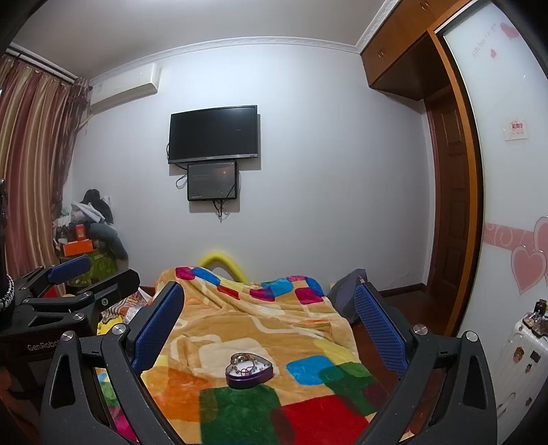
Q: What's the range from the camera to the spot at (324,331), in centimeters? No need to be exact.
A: 62 centimeters
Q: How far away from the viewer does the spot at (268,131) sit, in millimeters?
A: 1574 millimeters
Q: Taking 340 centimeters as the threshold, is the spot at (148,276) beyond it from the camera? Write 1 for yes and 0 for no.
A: 0
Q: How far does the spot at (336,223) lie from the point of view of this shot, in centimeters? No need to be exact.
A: 167 centimeters
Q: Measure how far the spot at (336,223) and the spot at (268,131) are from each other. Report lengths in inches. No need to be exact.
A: 37 inches
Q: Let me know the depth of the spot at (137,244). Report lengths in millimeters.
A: 1656 millimeters
